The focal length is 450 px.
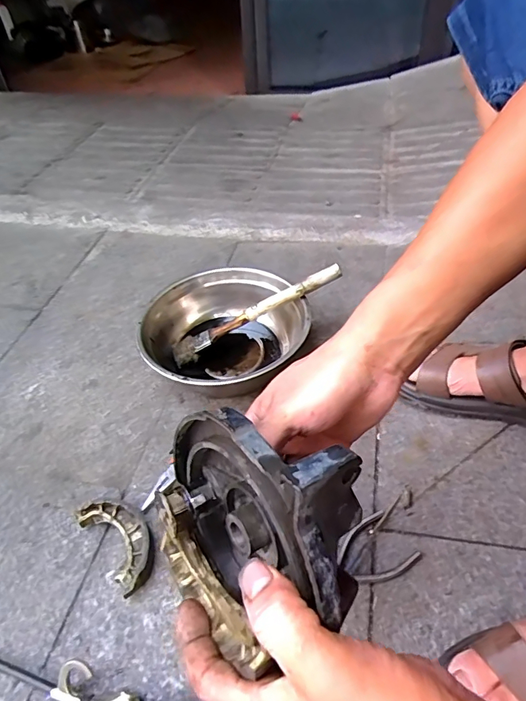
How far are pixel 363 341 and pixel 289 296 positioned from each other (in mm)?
377

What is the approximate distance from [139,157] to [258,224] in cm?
49.8

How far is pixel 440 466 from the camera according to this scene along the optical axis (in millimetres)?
536

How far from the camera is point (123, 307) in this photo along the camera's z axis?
80.0 cm

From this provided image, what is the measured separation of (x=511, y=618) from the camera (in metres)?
0.416

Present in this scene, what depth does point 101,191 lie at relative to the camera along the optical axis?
106.5 cm

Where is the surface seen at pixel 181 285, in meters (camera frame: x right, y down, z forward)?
(-0.132, -0.104, 0.723)

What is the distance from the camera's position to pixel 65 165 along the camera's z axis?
1.184 m

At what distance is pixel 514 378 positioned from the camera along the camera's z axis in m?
0.511

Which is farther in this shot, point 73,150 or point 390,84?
point 390,84

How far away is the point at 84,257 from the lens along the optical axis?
35.75 inches

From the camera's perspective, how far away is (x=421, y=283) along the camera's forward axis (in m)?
0.299

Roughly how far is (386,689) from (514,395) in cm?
41.7

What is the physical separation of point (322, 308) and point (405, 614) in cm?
46.6

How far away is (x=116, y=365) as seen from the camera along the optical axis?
69.9 cm

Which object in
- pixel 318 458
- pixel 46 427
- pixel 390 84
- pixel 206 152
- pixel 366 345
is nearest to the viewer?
pixel 318 458

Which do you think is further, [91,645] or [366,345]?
[91,645]

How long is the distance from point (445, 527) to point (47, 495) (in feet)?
1.543

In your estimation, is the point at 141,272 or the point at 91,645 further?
the point at 141,272

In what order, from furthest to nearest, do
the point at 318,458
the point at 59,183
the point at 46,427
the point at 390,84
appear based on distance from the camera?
the point at 390,84 → the point at 59,183 → the point at 46,427 → the point at 318,458

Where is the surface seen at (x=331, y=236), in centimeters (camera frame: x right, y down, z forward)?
(13.9, -23.2, 90.4)

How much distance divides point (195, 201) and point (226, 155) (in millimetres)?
261

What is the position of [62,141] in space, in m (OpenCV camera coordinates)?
(-0.578, -0.601, 1.288)
